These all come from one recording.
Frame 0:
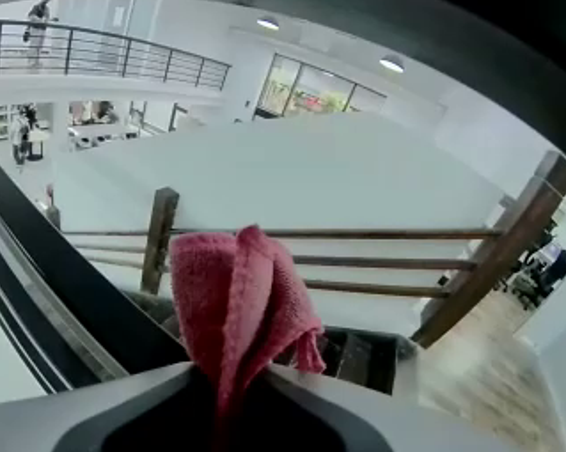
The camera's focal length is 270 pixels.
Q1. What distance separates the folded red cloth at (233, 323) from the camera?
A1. Around 0.09 meters.

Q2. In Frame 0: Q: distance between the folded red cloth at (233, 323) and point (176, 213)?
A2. Just about 1.91 meters.

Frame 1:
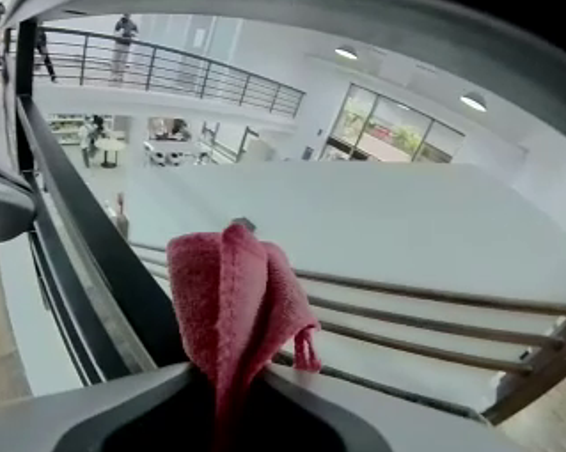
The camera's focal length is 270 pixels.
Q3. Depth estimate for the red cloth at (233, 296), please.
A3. Somewhere near 0.10 meters.

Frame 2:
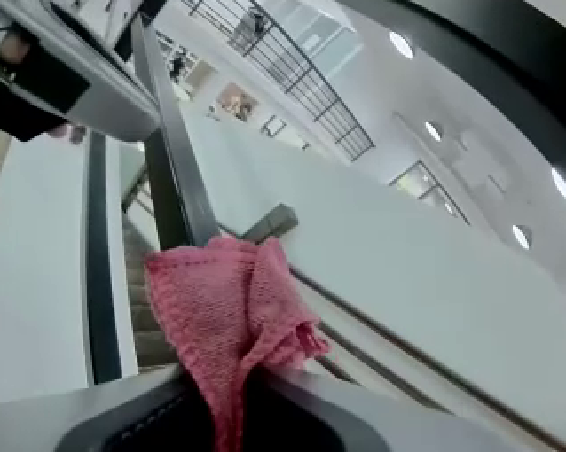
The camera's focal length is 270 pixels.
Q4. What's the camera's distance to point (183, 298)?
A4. Point (183, 298) sits about 0.09 meters away.

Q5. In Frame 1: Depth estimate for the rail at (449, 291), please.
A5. I'd say 1.18 meters.

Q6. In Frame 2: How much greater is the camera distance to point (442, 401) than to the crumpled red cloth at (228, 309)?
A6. About 0.91 meters.

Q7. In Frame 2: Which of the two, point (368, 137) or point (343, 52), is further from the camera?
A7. Point (368, 137) lies farther out.

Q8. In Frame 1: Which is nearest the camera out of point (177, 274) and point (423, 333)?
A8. Point (177, 274) sits closer.

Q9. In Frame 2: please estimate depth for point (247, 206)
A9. Roughly 2.00 meters from the viewpoint.

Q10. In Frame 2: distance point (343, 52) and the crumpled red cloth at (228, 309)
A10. Estimated: 6.34 meters.

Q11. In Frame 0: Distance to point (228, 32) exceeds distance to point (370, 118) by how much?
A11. Something like 4.75 meters.

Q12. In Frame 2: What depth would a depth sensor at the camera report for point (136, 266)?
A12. Approximately 1.86 meters.

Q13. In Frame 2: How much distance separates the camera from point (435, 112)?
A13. Around 5.48 meters.

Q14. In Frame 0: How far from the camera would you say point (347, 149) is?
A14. 1.30 meters, roughly.

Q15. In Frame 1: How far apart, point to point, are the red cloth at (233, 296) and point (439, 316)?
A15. Approximately 1.43 meters.

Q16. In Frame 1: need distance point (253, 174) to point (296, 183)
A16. They're about 0.35 meters apart.

